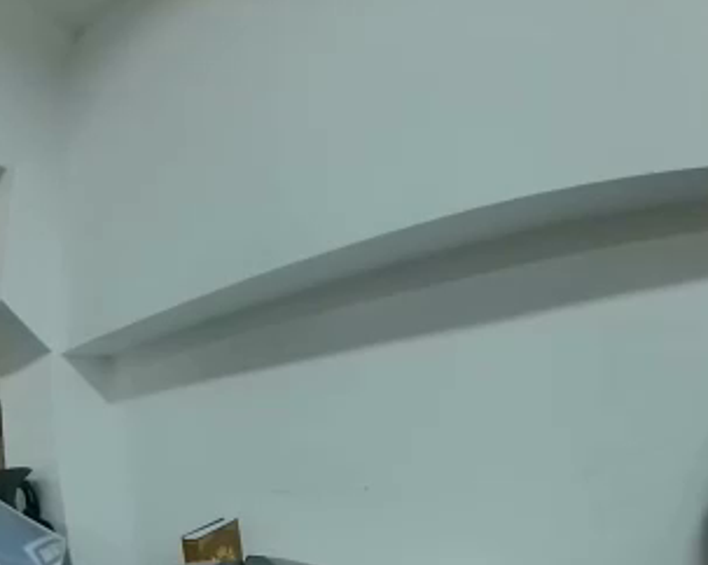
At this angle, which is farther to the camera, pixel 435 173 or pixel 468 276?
pixel 468 276

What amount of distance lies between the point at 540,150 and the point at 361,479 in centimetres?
66.1

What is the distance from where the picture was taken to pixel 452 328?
0.686 meters

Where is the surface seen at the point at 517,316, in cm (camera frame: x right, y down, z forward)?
(30.4, 5.2, 66.6)

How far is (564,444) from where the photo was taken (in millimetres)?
575

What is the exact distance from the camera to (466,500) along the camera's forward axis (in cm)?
57.6

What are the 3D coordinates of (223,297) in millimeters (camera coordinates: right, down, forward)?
(-264, 23, 697)

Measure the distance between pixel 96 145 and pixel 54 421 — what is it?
33.74 inches

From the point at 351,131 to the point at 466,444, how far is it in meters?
0.607

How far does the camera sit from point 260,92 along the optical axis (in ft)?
2.568

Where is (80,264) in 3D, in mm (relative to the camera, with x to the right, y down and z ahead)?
(-731, -91, 800)

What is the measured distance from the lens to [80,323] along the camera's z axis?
2.424ft

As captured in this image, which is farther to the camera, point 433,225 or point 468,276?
point 468,276

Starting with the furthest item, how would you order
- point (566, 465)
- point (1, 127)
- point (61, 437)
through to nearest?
point (1, 127), point (61, 437), point (566, 465)

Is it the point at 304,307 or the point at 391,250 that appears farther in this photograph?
the point at 304,307

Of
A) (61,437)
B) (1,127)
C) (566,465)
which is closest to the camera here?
(566,465)

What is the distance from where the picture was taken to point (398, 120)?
0.666 metres

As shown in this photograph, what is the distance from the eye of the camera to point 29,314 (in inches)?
26.94

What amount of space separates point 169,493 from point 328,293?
2.132 feet

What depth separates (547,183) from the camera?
0.567 m

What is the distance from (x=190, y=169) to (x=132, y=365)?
560mm

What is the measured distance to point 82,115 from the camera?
103.3 cm

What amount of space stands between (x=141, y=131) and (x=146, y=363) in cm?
65.6
